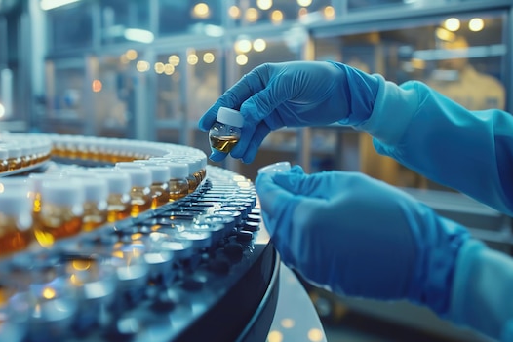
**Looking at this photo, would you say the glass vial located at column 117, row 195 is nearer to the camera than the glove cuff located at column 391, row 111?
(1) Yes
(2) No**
(1)

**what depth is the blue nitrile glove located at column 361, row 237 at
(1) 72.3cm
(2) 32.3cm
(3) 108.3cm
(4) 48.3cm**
(4)

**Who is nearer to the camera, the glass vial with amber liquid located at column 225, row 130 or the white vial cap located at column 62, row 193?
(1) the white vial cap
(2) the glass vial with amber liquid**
(1)

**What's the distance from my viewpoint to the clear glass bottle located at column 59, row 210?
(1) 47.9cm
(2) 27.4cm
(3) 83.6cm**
(1)

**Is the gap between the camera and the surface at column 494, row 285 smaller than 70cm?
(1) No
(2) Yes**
(2)

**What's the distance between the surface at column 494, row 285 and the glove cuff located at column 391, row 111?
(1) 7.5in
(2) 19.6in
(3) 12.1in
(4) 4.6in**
(3)

